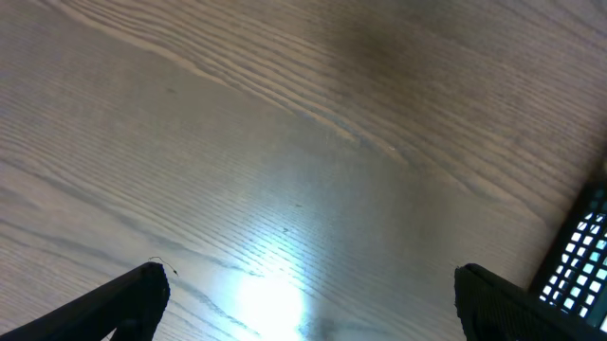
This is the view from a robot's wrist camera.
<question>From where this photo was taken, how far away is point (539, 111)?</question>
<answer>33.0 cm, roughly.</answer>
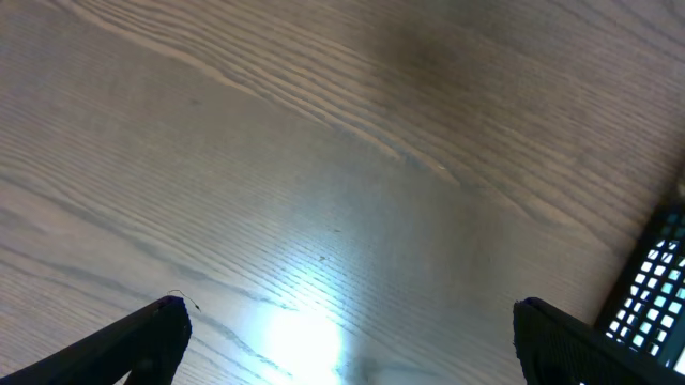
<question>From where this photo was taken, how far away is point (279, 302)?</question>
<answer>35.6 cm, roughly.</answer>
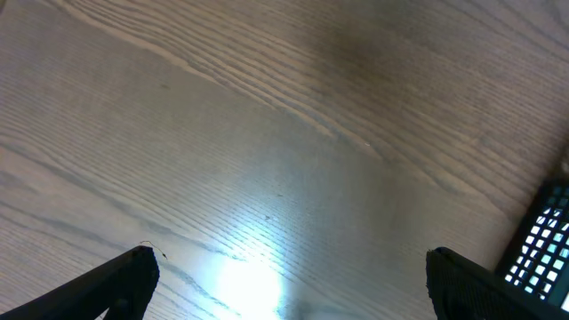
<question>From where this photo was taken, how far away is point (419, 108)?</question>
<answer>34.1 cm, roughly.</answer>
